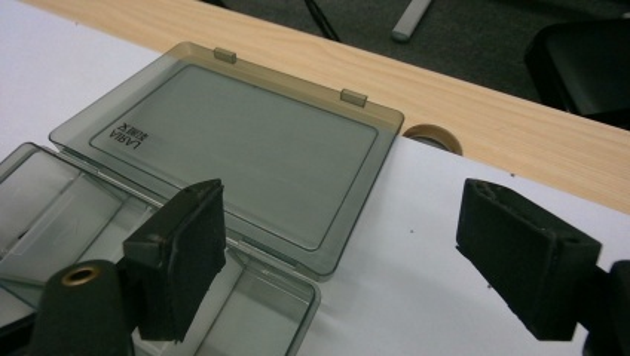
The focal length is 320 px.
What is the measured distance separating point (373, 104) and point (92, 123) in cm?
21.5

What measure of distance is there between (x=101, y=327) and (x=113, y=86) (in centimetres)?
27.6

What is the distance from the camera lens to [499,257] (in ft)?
0.262

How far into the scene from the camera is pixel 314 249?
0.194 meters

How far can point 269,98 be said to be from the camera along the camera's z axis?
256mm

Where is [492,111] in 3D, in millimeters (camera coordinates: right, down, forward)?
(152, -56, 273)

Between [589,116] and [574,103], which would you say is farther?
[574,103]

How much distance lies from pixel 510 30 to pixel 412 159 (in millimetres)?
1340

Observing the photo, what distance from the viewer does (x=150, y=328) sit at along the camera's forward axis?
65mm

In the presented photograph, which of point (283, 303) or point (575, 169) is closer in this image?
point (283, 303)

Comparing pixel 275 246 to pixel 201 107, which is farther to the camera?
pixel 201 107

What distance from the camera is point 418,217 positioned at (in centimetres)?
20.5

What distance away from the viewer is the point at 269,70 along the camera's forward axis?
266 mm

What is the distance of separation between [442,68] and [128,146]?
1.148m

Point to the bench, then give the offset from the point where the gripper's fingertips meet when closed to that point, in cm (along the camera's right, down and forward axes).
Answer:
(483, 104), offset (13.7, -6.9, 16.5)

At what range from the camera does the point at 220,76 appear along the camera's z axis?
0.268 meters

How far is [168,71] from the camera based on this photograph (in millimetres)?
270

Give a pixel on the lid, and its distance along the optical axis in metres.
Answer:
(238, 149), 0.235 metres

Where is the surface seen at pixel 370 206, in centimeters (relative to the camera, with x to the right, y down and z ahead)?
(3.6, 1.9, 21.0)
